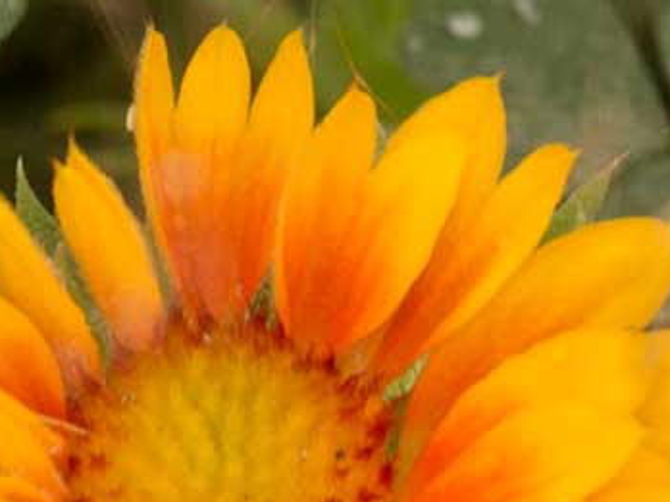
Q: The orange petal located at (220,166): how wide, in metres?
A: roughly 0.011 metres
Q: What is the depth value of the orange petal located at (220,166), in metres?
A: roughly 0.278 metres
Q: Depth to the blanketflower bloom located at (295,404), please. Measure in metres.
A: roughly 0.278 metres
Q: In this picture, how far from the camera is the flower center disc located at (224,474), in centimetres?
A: roughly 27.1 centimetres
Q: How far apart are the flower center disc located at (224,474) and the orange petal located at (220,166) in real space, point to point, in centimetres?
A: roughly 2.4 centimetres
